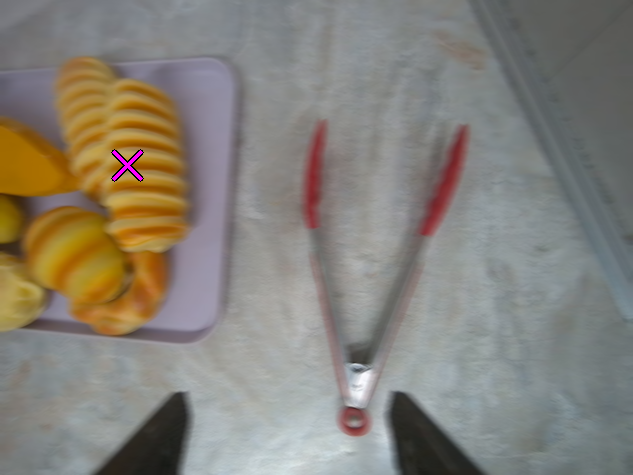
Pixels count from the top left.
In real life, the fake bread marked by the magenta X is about 143mm long.
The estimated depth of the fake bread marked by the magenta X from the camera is 223mm.
